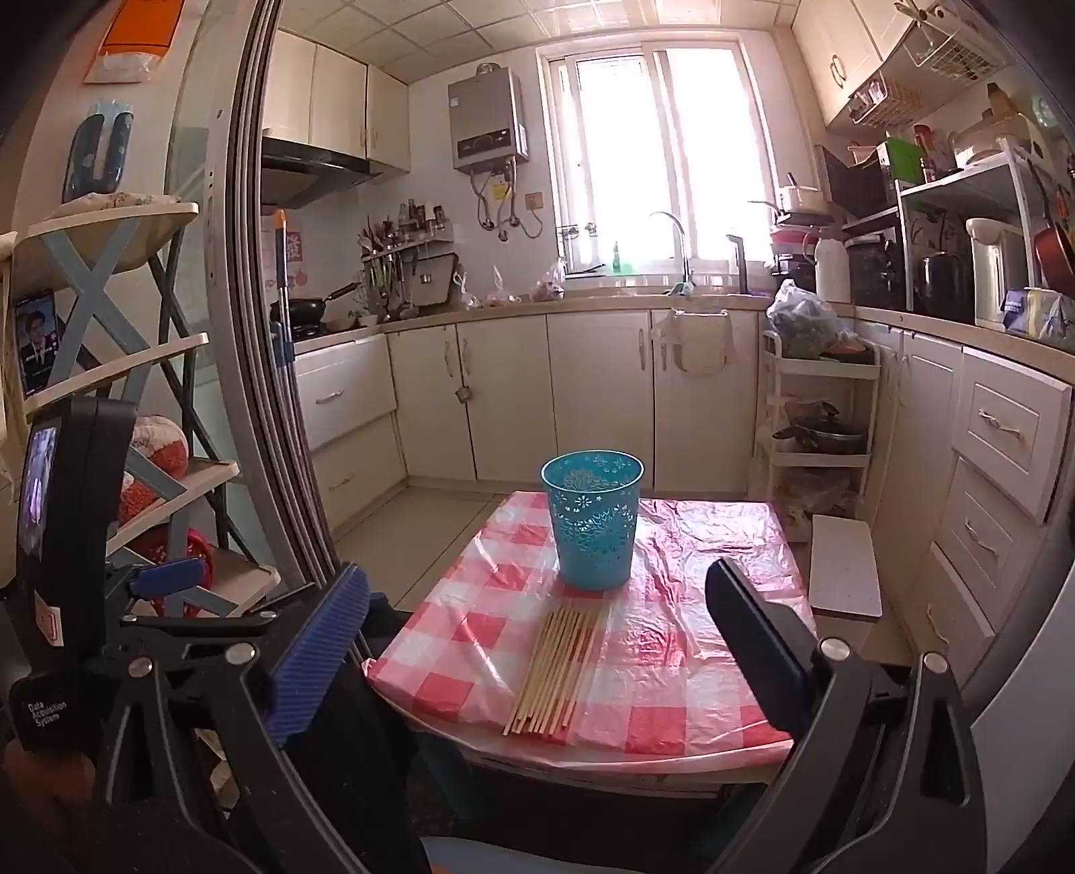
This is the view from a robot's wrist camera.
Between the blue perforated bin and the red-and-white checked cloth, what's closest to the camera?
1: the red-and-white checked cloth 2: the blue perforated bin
1: the red-and-white checked cloth

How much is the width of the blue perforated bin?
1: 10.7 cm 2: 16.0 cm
1: 10.7 cm

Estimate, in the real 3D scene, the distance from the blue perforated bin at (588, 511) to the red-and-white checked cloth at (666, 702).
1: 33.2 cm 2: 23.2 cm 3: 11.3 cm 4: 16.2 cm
2: 23.2 cm

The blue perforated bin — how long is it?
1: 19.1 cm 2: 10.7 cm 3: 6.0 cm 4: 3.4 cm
1: 19.1 cm

